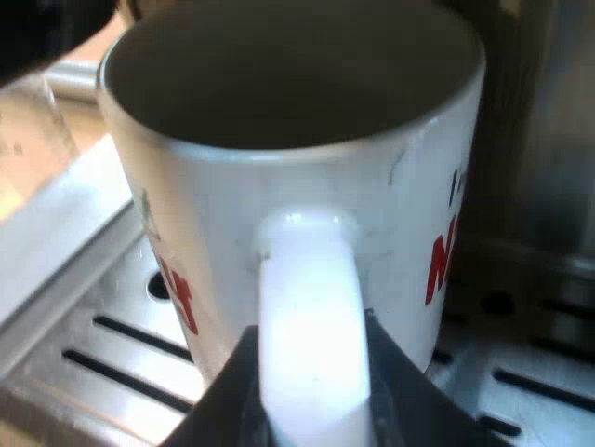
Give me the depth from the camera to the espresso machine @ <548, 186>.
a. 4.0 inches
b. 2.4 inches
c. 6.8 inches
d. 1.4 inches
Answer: c
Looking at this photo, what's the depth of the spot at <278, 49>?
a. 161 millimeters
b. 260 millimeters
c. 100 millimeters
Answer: a
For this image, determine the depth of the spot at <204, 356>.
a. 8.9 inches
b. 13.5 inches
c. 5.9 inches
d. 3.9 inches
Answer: c
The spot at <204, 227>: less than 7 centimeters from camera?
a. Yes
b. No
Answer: b
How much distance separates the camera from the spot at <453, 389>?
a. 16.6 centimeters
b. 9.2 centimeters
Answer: a
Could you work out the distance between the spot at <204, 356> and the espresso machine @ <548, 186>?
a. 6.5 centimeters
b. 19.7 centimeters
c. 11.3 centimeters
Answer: c
